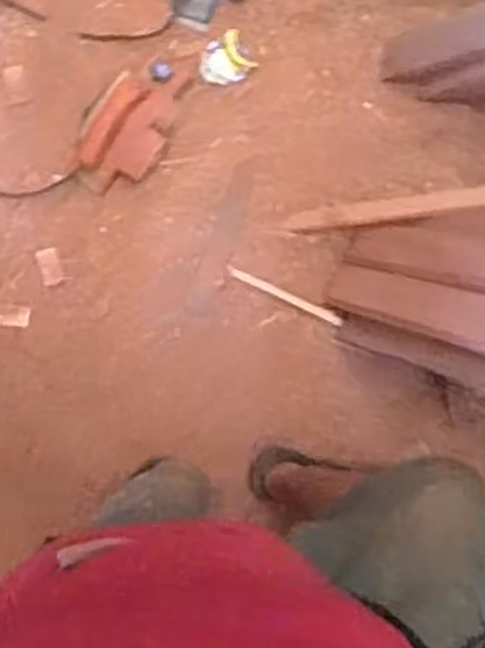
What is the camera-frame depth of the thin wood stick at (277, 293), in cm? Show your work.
Opposite edges: (227, 271), (342, 323)
Actual size across the line of sight ~ 21.0 cm
Size in pixels = sqrt((342 - 227)**2 + (323 - 271)**2) = 126 px
Focal length ~ 910 px
Distance from the camera = focal length * actual size / size in pixels = 910 * 21.0 / 126 = 151.7 cm
